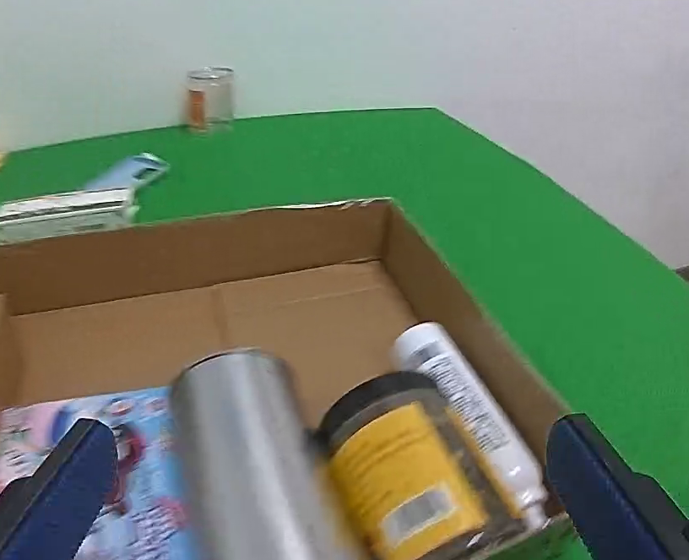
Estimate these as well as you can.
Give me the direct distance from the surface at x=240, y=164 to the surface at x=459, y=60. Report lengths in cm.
58.3 cm

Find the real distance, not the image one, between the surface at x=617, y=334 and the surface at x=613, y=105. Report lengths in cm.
112.6 cm

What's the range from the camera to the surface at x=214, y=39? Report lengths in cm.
81.6 cm

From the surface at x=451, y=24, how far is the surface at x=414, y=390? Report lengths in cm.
92.6 cm

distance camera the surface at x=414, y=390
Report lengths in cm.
30.7 cm

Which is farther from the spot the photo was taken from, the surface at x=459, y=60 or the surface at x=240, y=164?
the surface at x=459, y=60

